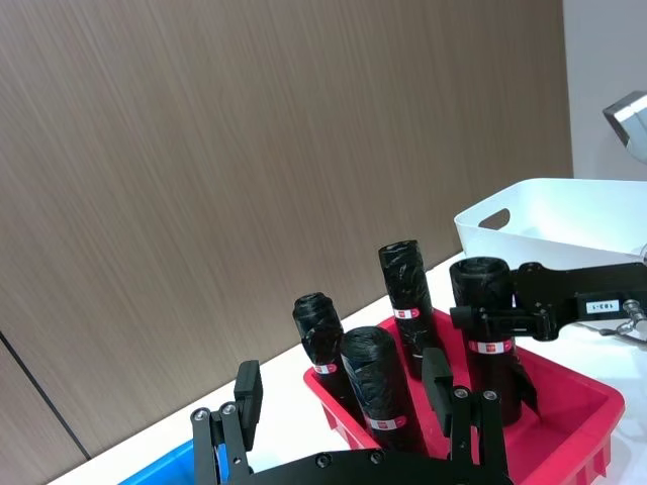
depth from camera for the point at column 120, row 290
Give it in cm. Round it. 50 cm
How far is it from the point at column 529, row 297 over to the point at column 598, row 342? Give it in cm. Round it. 21 cm
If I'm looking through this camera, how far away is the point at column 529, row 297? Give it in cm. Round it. 31 cm
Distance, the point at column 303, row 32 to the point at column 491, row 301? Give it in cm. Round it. 43 cm
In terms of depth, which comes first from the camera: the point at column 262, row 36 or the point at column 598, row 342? the point at column 598, row 342
